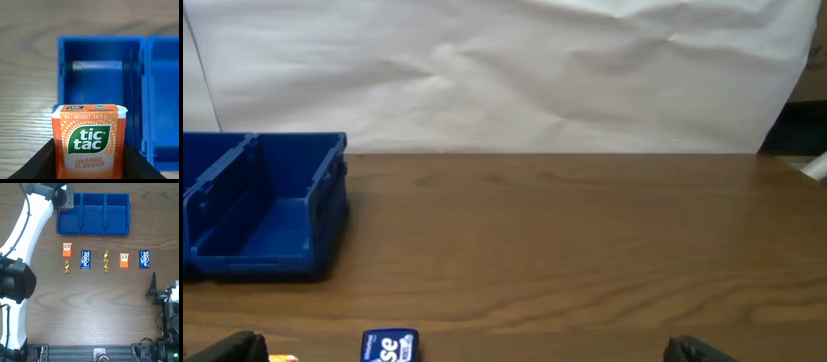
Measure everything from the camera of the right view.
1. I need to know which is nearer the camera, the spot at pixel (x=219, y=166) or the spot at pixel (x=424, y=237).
the spot at pixel (x=219, y=166)
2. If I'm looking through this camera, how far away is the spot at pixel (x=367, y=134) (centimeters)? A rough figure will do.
58 cm
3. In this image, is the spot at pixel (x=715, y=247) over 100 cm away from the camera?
no
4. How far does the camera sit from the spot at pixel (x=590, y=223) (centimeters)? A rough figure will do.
48 cm
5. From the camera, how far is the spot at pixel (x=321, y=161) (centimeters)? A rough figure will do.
45 cm
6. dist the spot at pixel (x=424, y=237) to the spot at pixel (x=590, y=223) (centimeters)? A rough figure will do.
18 cm
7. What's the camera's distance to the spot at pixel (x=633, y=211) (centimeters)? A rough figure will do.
51 cm
